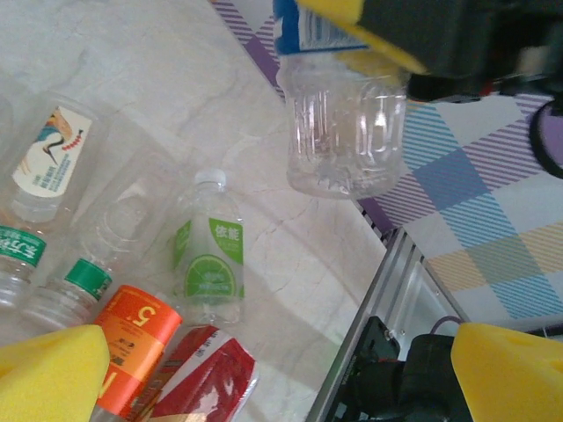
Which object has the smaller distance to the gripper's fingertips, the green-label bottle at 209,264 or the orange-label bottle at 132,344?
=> the orange-label bottle
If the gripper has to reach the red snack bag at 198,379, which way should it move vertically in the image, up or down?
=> down
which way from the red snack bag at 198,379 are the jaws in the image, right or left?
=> right
